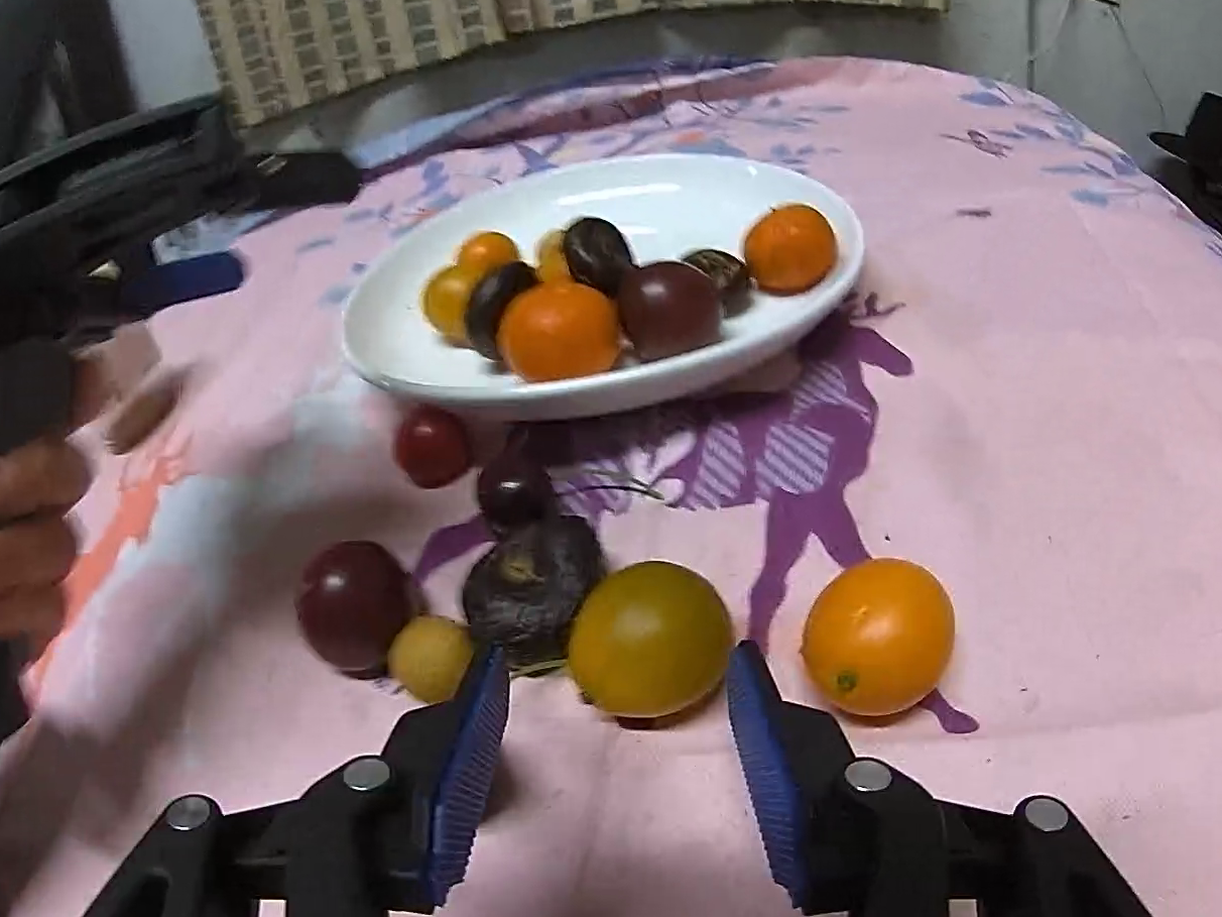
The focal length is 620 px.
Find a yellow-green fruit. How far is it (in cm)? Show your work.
Pixel: (649, 654)
Opposite edges: (630, 719), (672, 562)
Apparent size = √((672 − 630)² + (719 − 562)²) = 163 px
True size ≈ 3.9 cm
Distance = focal length × true size / apparent size = 620 × 3.9 / 163 = 14.8 cm
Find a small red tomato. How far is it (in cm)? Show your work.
Pixel: (433, 447)
Opposite edges: (415, 407), (448, 485)
Apparent size = √((448 − 415)² + (485 − 407)²) = 85 px
True size ≈ 3.2 cm
Distance = focal length × true size / apparent size = 620 × 3.2 / 85 = 23.3 cm
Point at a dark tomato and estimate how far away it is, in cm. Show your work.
Pixel: (669, 309)
Opposite edges: (622, 323), (719, 291)
Apparent size = √((719 − 622)² + (323 − 291)²) = 102 px
True size ≈ 3.8 cm
Distance = focal length × true size / apparent size = 620 × 3.8 / 102 = 23.1 cm
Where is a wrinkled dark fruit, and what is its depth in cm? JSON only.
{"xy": [531, 586], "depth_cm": 16.6}
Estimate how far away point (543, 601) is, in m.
0.163
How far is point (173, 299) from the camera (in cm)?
19.4
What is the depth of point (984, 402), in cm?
20.7
